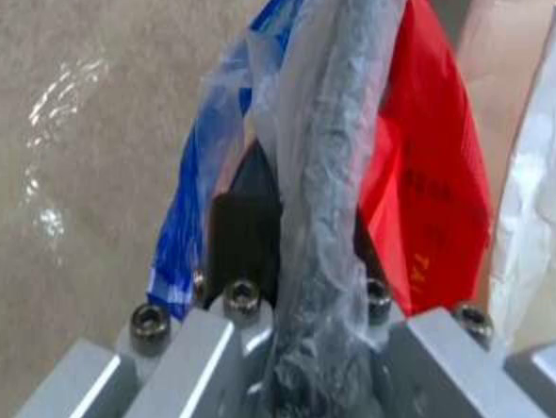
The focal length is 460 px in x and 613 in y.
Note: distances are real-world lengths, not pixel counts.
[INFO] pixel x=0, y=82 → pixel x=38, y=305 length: 19.1 cm.
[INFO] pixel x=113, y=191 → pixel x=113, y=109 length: 7.7 cm.
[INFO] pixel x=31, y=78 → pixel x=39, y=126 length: 4.7 cm.
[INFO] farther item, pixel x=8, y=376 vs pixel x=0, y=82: Pixel x=0, y=82.
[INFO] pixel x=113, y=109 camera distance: 51.3 cm.
